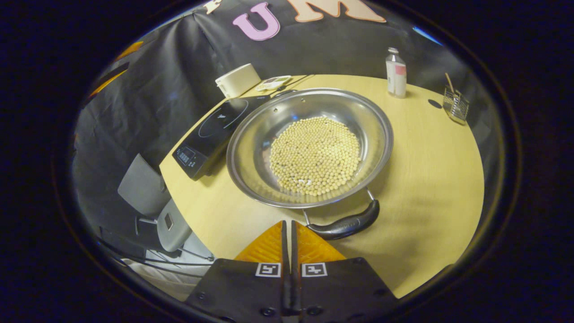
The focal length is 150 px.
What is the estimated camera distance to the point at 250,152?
265 millimetres

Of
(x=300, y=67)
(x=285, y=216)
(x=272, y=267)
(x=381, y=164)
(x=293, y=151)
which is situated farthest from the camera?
(x=300, y=67)

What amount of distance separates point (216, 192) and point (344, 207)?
252mm

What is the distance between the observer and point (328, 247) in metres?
0.091

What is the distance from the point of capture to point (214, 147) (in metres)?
0.295

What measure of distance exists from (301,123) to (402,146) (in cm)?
22.1

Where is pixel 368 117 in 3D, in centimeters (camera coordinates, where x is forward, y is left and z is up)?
(21.3, -14.3, 9.6)

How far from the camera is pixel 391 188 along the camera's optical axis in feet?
0.589

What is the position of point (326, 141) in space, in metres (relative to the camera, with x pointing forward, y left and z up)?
(0.257, -0.071, 0.049)

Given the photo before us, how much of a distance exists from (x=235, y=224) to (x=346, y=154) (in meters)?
0.237

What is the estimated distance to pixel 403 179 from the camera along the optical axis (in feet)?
0.584

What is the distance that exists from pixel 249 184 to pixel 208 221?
146 millimetres

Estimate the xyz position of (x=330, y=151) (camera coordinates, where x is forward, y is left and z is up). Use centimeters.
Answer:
(24.4, -7.6, 2.7)

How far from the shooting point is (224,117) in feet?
1.233

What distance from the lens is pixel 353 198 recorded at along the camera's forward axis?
19.6 centimetres

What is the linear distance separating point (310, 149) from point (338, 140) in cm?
5.7

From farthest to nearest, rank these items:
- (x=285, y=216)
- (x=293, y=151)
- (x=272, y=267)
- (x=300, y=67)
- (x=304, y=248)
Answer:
1. (x=300, y=67)
2. (x=293, y=151)
3. (x=285, y=216)
4. (x=304, y=248)
5. (x=272, y=267)

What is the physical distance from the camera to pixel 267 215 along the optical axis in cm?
21.9

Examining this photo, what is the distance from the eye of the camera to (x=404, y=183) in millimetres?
174

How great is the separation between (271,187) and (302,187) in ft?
0.164

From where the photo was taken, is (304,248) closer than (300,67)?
Yes

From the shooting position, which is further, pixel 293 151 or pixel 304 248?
pixel 293 151

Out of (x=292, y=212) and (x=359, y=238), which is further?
(x=292, y=212)
